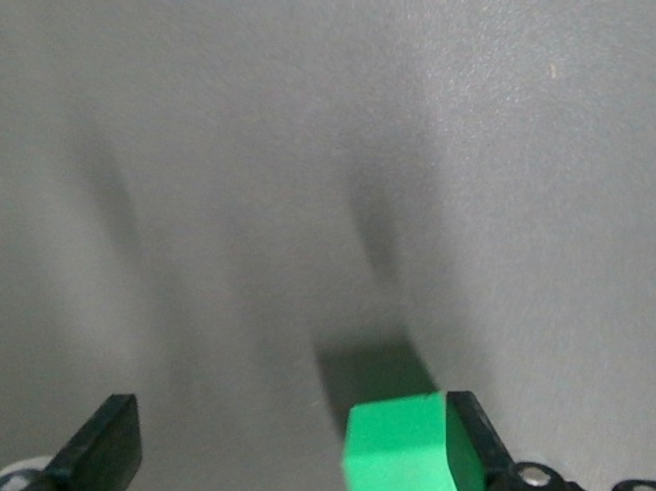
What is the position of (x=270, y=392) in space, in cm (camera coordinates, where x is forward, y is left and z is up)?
(20.5, 2.2, -5.6)

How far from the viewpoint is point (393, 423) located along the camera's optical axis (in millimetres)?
186

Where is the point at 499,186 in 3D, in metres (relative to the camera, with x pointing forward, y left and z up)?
(0.180, -0.059, 0.020)

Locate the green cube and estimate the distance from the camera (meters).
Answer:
(405, 468), 0.168 meters

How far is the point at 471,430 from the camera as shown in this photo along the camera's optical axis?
0.13 metres

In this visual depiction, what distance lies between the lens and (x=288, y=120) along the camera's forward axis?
0.601 feet

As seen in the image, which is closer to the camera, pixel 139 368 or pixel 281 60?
pixel 281 60

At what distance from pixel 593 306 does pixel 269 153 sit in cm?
12.6

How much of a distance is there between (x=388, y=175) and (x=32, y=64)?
13.2 cm

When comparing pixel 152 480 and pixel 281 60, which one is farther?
pixel 152 480

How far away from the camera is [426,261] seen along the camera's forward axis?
18.8 cm

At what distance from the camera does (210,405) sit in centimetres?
20.9

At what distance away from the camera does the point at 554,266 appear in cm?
18.4

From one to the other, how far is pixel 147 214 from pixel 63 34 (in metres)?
0.07

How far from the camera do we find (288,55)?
0.585ft

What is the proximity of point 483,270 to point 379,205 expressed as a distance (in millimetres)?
43

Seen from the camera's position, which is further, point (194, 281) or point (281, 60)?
point (194, 281)

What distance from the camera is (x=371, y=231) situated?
0.19m
